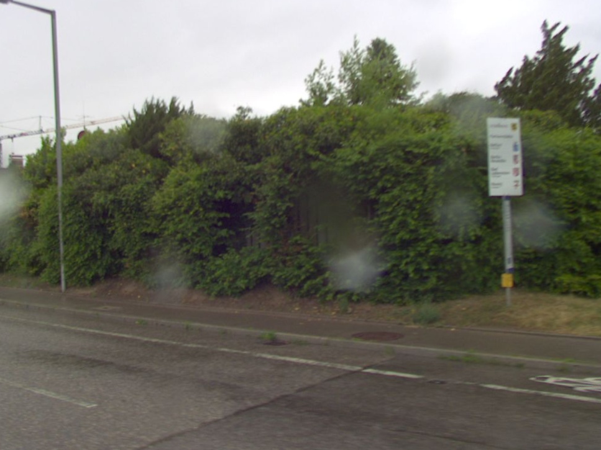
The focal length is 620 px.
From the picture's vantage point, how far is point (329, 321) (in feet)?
36.7

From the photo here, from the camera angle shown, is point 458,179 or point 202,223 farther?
point 202,223

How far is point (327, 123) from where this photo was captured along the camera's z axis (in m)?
12.2

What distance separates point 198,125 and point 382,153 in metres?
6.93

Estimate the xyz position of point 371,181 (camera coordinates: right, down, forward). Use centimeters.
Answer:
(124, -75, 1130)

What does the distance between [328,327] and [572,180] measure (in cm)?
503

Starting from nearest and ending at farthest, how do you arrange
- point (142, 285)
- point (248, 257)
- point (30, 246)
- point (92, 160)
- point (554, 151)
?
point (554, 151) < point (248, 257) < point (142, 285) < point (92, 160) < point (30, 246)

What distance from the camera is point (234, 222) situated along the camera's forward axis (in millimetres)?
14930

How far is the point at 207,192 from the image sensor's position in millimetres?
13694

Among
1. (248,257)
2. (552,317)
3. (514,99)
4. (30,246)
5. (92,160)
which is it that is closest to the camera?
(552,317)

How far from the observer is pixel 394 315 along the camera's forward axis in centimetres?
1068

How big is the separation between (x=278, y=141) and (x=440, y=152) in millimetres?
3683

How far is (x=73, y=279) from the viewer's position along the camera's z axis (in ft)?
56.5

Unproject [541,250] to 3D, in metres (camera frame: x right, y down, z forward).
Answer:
(4.25, 0.45, 11.65)

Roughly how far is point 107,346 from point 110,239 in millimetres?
2874

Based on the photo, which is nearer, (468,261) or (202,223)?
(468,261)

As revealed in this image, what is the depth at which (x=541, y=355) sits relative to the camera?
11.4m

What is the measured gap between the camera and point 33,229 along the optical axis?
19562mm

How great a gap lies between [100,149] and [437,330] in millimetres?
12194

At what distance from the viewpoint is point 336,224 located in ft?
38.6

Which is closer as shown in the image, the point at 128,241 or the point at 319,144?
the point at 319,144

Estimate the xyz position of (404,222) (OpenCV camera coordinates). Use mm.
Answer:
(1767, -40, 10971)

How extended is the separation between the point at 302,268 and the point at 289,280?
0.38m
